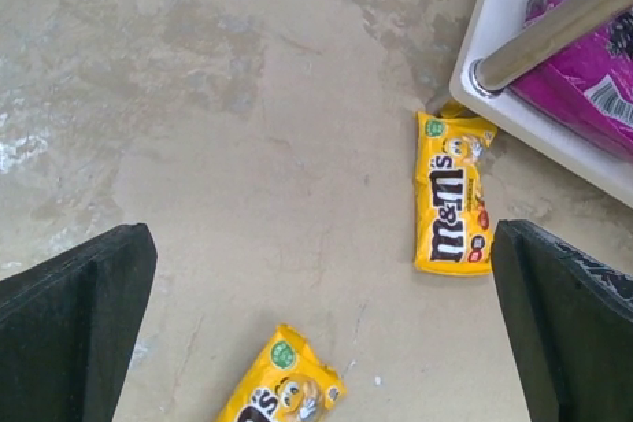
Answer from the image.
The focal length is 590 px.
Viewing this photo upside down, on which side of the yellow packet at 454,239 does the glossy purple grape-candy pouch appear: right or left? Answer in JSON. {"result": "left"}
If the glossy purple grape-candy pouch were nudged toward the picture's centre line, which way would it travel, left or right? Answer in JSON. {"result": "left"}
If objects were handed over in order from the top of the image to the bottom, which of the glossy purple grape-candy pouch or the yellow packet at 454,239 would be handed over first? Answer in JSON. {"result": "the glossy purple grape-candy pouch"}
Is the yellow packet at 454,239 lost if only the left half of the frame is kept? Answer in JSON. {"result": "yes"}
A caption banner slides in from one edge of the photo. From which edge, top or bottom, must it come to cover the glossy purple grape-candy pouch before the yellow packet at 454,239? Answer in JSON. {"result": "top"}
